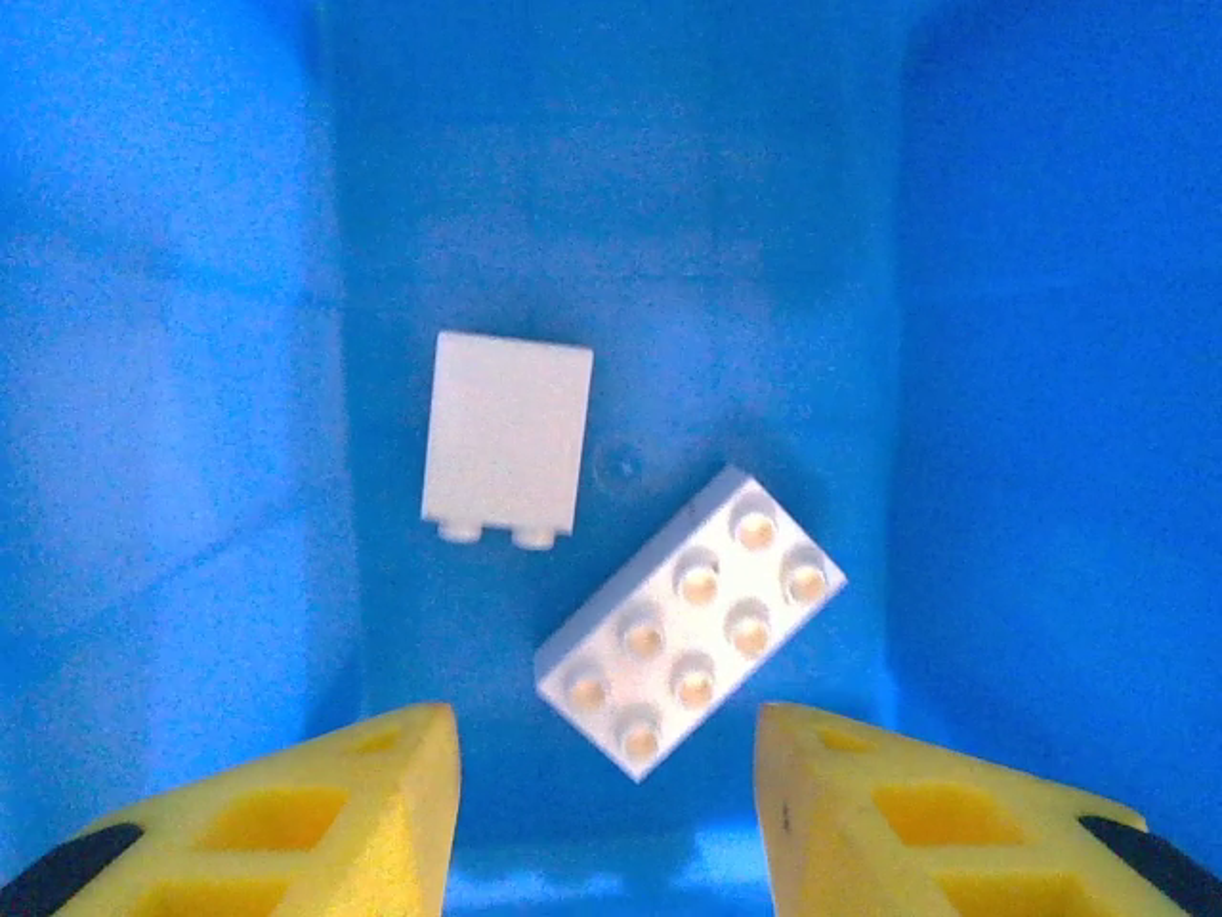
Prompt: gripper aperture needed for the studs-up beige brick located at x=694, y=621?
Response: That'd be about 3.5 centimetres.

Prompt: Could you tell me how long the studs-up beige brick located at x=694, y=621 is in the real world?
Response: Estimated 6.4 centimetres.

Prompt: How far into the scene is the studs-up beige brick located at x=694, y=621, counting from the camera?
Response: Looks like 15.8 centimetres.

